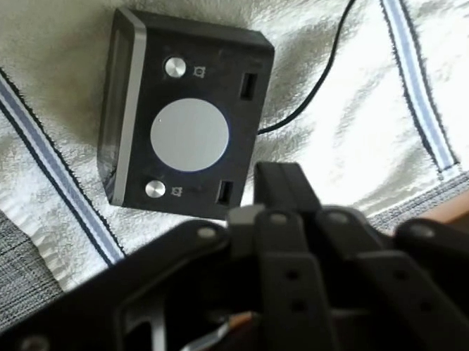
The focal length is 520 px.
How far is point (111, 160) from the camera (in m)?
0.277
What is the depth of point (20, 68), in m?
0.303
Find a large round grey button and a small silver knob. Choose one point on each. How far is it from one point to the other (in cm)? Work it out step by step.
Large round grey button: at (189, 131), depth: about 25.4 cm
Small silver knob: at (154, 188), depth: about 26.5 cm
Offset in the image plane: about 3.4 cm
Depth offset = 26.5 - 25.4 = 1.1 cm
Straight-line distance = sqrt(offset in the image plane^2 + depth offset^2) = sqrt(3.4^2 + 1.1^2) = 3.6 cm
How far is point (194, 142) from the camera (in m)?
0.256
